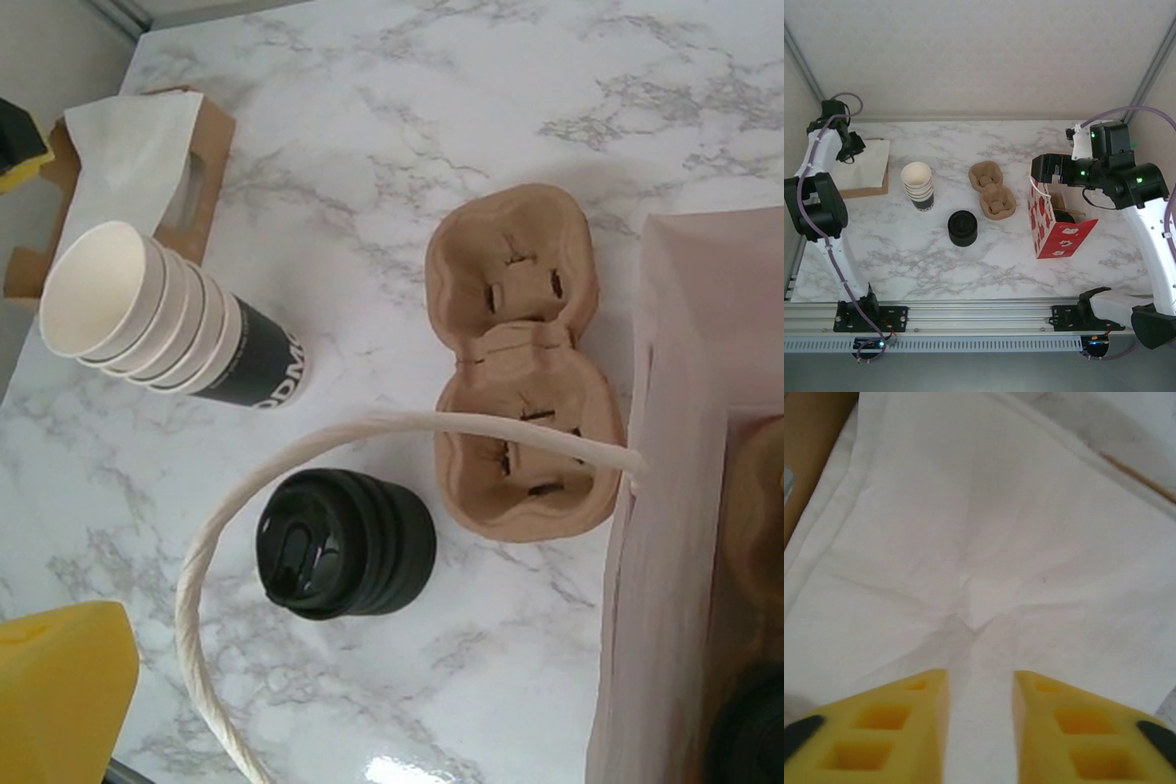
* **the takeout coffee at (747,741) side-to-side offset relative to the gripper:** Right 9.7 cm.
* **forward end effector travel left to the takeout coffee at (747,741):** 9.0 cm.
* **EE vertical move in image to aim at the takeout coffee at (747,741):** Down.
